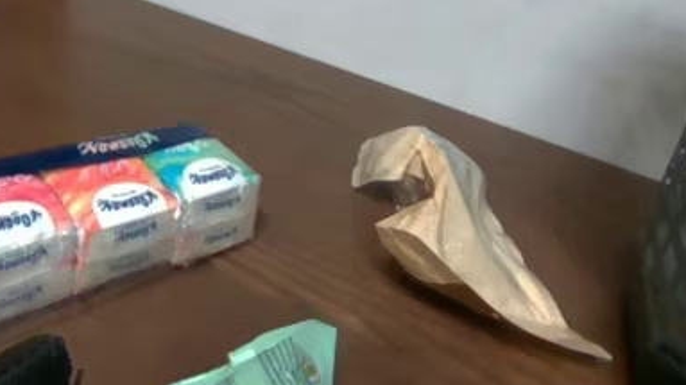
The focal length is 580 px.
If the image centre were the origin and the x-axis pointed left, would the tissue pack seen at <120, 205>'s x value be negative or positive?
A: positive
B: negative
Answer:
A
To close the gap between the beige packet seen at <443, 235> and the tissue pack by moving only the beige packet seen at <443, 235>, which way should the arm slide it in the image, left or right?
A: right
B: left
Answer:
B
